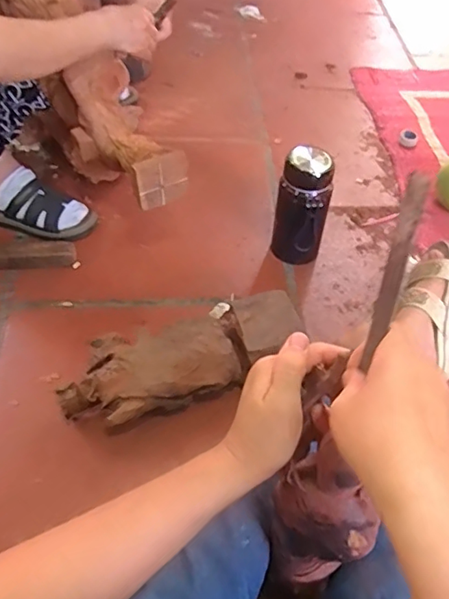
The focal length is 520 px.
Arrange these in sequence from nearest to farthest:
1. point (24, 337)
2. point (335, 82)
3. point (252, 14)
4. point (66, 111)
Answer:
point (24, 337) → point (66, 111) → point (335, 82) → point (252, 14)

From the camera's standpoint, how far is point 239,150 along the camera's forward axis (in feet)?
4.17

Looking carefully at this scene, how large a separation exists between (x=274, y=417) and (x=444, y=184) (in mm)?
950

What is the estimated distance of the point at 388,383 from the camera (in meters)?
0.28

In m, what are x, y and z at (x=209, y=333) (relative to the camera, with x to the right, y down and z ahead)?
(-0.022, 0.055, 0.814)

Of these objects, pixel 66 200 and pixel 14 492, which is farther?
pixel 66 200

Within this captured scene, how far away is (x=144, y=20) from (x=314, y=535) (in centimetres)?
85.2

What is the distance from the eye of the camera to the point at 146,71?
56.99 inches

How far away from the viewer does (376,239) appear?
109.7 cm

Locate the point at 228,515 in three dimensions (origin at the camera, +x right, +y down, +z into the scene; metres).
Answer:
(0.003, 0.202, 0.468)

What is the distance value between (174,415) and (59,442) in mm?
175

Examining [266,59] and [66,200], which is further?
[266,59]

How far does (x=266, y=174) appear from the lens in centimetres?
120.9

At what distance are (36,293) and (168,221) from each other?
0.973 feet

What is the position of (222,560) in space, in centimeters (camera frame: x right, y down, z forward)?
(-0.2, 23.8, 45.5)

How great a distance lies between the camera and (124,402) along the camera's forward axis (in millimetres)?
740

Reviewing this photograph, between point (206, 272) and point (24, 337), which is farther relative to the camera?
point (206, 272)

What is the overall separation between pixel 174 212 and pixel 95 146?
221 millimetres

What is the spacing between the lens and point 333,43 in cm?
164.7

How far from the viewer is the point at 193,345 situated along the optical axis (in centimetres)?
79.9

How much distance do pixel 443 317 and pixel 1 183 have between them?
836 millimetres

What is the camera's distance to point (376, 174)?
1.25 m

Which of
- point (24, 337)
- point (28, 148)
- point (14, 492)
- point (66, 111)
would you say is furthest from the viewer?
point (28, 148)
